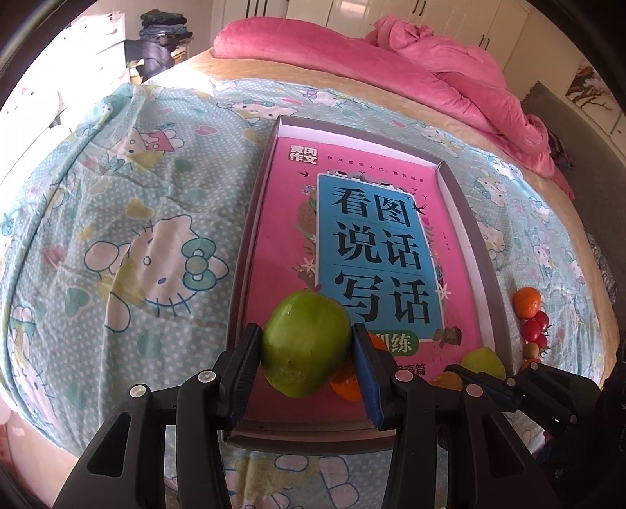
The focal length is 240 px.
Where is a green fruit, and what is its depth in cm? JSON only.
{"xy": [305, 345], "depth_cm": 10.1}
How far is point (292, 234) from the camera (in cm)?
19.3
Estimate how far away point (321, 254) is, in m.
0.189
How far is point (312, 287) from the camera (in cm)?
17.4
